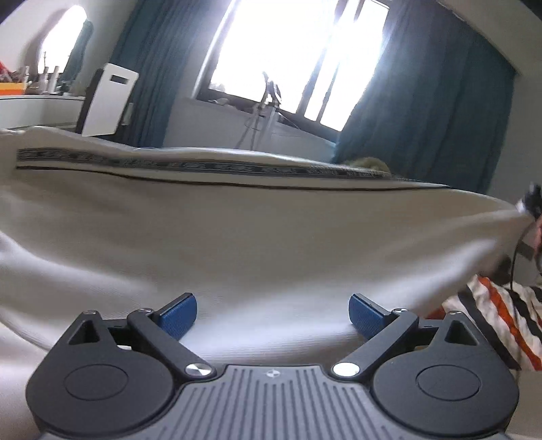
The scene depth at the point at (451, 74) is 4.1 feet.
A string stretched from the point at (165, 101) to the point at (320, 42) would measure 4.0 feet.
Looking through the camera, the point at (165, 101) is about 4.9 feet away.
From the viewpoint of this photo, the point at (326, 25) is 4.5 feet away.
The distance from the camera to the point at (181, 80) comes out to 4.9 feet.
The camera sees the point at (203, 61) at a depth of 4.8 feet.
